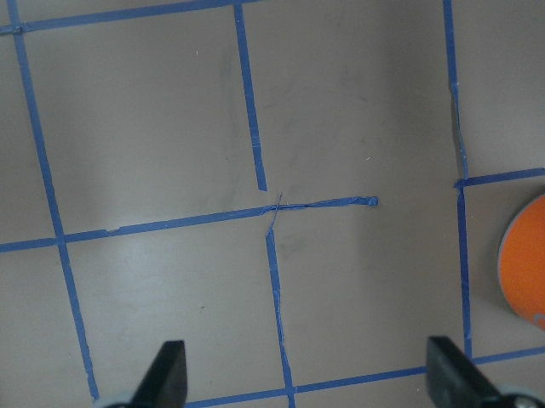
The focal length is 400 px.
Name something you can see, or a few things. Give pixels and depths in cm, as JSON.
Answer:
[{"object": "cup", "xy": [530, 268], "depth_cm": 43.0}]

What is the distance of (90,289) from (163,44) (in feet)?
0.980

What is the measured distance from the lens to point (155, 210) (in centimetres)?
46.5

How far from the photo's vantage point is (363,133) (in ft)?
1.519

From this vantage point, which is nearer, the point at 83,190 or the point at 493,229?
the point at 83,190

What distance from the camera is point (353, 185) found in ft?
1.548

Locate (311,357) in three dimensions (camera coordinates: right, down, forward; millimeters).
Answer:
(48, 194, 503)

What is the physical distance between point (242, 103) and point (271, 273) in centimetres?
20.5

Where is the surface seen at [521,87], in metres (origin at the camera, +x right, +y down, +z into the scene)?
(0.292, -0.140, 0.464)

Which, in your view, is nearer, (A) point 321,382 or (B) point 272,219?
(B) point 272,219

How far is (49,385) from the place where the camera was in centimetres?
49.1

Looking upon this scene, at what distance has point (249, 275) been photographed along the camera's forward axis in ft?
1.582

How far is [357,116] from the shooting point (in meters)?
0.460

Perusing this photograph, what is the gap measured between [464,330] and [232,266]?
30.9 cm

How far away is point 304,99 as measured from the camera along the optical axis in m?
0.454

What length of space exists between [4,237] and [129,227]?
14.6 cm

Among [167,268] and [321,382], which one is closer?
[167,268]

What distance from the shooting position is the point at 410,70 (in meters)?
0.455
